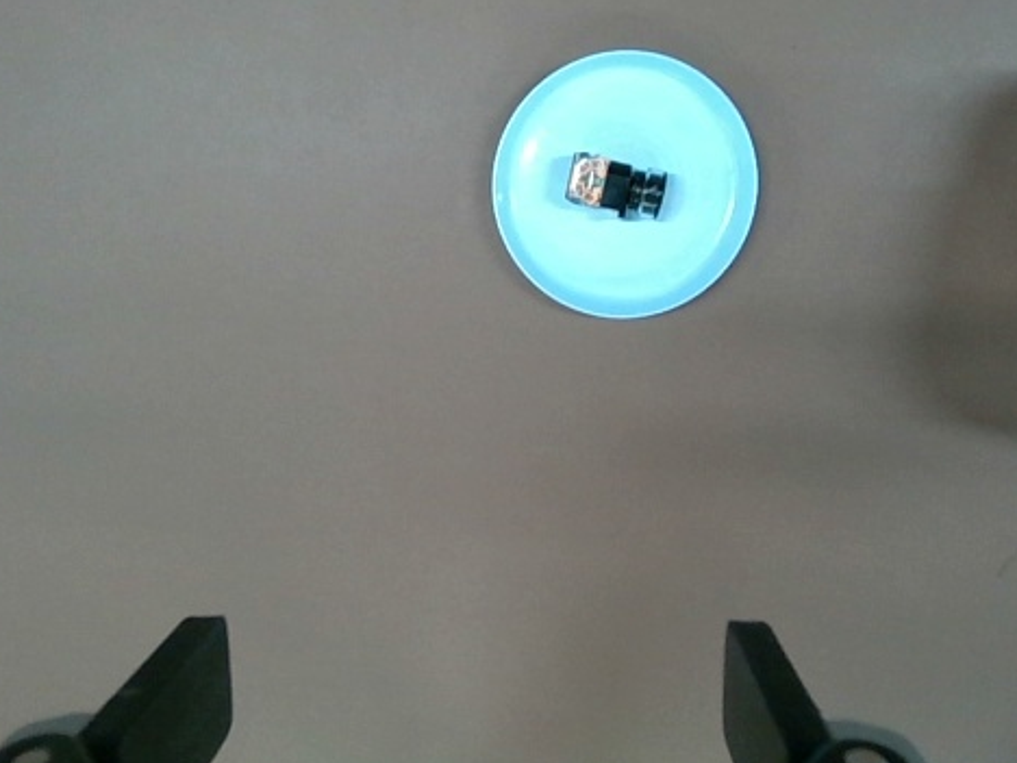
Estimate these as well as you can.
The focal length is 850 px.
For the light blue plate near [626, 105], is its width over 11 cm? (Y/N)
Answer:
Y.
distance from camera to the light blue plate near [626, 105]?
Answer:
59.2 cm.
